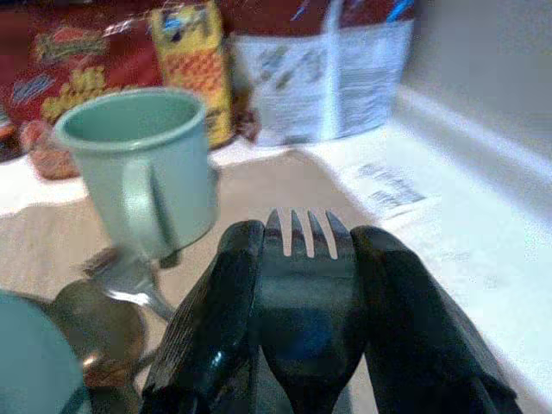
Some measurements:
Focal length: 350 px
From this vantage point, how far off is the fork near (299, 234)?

about 0.095m

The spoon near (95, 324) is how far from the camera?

about 0.166m

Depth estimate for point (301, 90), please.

about 0.294m

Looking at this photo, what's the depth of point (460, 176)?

about 0.282m

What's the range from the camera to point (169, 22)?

about 0.254m

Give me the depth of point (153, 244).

about 0.177m

